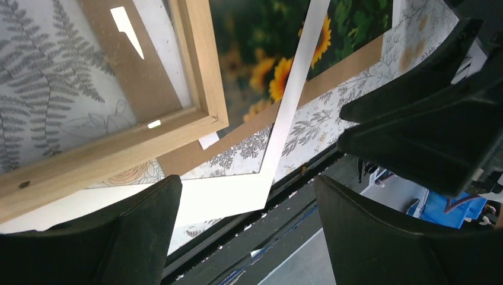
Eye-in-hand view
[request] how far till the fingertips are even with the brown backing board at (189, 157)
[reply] around 4.9 centimetres
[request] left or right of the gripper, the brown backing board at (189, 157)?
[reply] left
